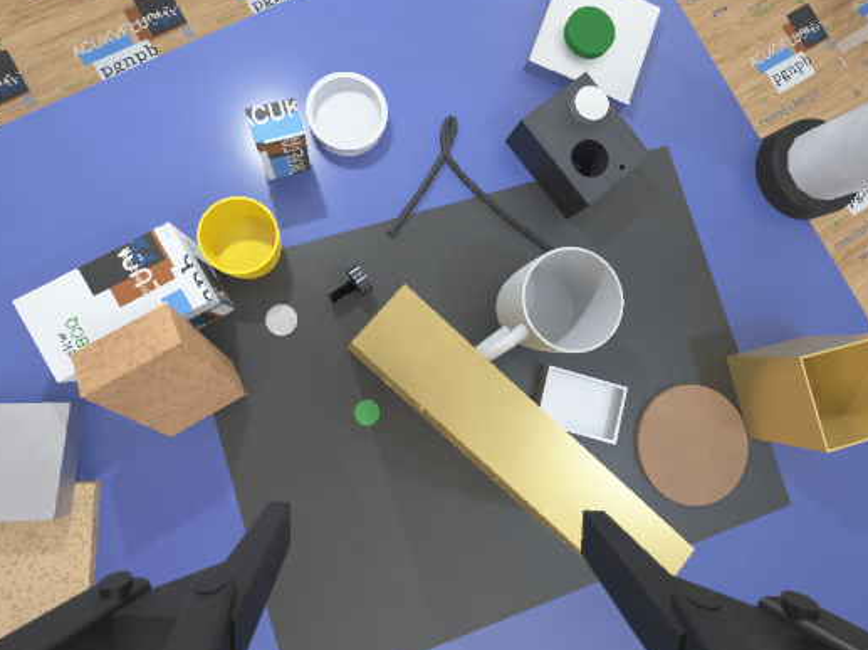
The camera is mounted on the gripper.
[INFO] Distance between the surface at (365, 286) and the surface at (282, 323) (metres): 0.073
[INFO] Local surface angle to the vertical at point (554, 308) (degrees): 90
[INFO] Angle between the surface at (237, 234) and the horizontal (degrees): 0
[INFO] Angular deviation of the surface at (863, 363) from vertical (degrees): 0
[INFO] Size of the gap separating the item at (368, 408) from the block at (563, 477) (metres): 0.017
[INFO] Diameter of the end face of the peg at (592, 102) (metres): 0.028
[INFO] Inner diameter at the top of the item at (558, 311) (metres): 0.072
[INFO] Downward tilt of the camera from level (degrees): 78
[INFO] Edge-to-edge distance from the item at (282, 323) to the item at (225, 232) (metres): 0.026
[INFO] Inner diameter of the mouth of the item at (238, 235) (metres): 0.054
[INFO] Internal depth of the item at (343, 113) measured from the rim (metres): 0.013
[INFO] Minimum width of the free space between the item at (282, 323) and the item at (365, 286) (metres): 0.029
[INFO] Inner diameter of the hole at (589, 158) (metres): 0.032
